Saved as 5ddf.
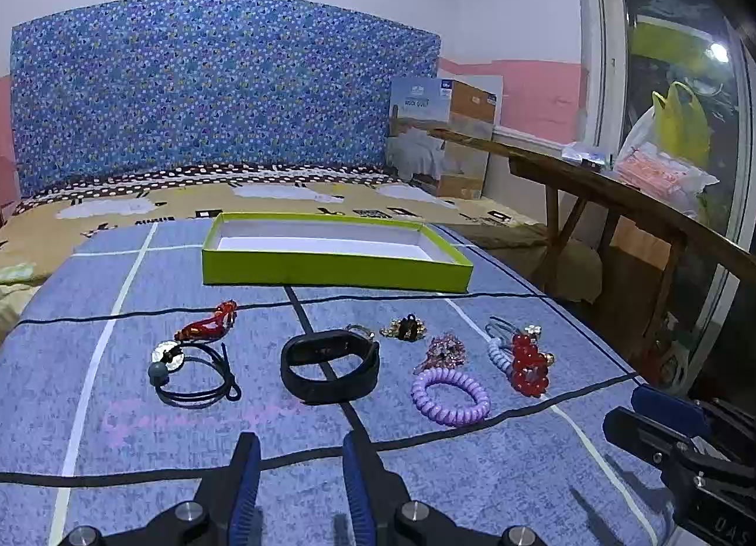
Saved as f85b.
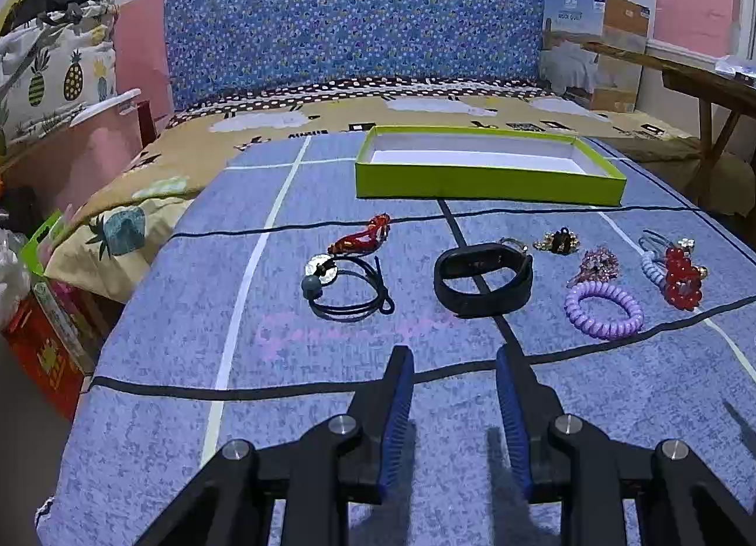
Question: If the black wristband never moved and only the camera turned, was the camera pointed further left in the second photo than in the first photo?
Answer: yes

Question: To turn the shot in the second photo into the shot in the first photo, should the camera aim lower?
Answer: no

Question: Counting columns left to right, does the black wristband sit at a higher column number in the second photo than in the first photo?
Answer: yes

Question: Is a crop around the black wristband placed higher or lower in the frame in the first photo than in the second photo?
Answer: lower

